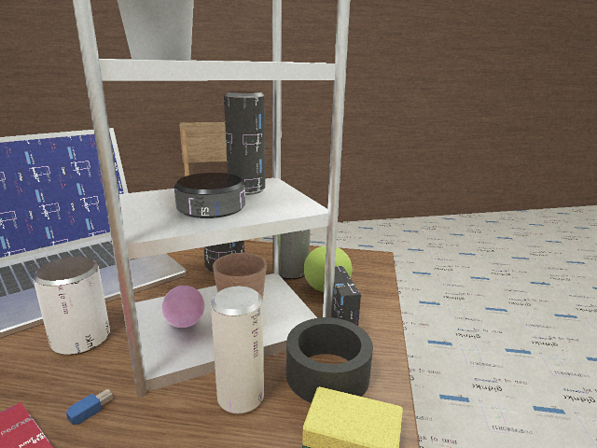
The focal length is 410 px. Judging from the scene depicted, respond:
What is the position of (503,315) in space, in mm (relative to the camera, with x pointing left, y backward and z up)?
(-1064, -2145, -473)

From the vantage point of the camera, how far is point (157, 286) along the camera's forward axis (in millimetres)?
704

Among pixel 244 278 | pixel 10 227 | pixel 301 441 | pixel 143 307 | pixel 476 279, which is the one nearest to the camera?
pixel 301 441

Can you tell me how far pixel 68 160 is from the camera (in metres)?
0.811

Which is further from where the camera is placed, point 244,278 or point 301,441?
point 244,278

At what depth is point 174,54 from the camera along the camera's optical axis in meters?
0.445

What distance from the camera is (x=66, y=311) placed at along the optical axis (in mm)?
510

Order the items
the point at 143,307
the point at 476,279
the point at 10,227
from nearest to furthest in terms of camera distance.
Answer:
the point at 143,307 → the point at 10,227 → the point at 476,279

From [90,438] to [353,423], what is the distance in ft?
0.878

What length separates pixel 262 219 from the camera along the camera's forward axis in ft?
1.581

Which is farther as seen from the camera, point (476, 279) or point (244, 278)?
point (476, 279)

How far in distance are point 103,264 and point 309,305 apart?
0.385 metres

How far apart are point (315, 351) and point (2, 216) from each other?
2.037 ft

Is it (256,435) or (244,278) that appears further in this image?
(244,278)

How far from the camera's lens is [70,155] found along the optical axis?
812mm

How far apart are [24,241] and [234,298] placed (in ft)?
1.853

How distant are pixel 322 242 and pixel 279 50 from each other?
7.933 ft

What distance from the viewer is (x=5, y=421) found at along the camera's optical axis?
42.1 centimetres

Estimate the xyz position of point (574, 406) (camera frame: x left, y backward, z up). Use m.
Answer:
(-1.054, -1.578, -0.697)

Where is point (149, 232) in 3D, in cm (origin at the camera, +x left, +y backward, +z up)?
(15.9, -44.0, -0.9)

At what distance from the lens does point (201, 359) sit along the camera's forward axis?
20.02 inches

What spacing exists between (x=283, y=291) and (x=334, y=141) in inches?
11.25

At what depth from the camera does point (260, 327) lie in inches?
16.84
